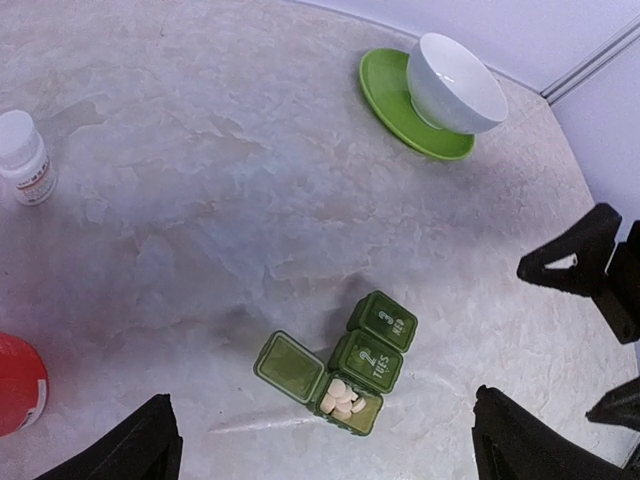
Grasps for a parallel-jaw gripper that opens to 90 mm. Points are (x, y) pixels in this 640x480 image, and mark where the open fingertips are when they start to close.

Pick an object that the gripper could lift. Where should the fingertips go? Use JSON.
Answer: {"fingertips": [[312, 328], [398, 392]]}

